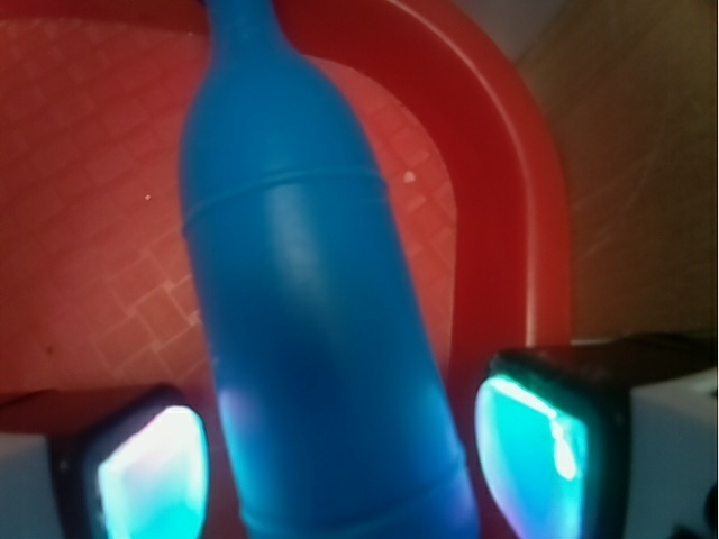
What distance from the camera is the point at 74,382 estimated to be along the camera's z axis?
0.084m

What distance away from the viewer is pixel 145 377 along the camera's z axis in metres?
0.087

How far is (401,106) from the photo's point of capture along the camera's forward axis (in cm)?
11.3

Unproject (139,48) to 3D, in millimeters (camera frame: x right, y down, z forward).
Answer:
(-58, -65, 101)

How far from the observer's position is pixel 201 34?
0.344 feet

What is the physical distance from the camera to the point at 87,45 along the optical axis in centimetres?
9.8

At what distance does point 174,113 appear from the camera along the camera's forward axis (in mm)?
100

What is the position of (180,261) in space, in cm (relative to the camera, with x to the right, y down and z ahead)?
(-4.1, -0.4, 9.3)

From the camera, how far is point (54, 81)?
9.4cm

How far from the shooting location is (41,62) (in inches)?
3.70

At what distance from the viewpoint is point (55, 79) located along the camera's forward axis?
0.309 ft
